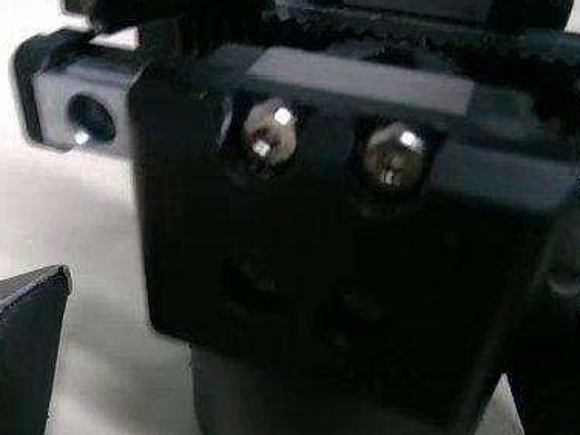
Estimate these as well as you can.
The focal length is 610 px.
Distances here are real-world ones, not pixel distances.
Point column 60, row 45 to point column 428, row 212, how far? -> 4.4 cm.
What depth would a depth sensor at the camera report for point column 426, row 51? -> 6.9 cm.
What is the depth separation between point column 428, row 212 and point column 68, row 309, the farther of the two? -> 5.8 cm.
From where this photo was taken, how far away is point column 60, row 45? -> 6.7 cm.
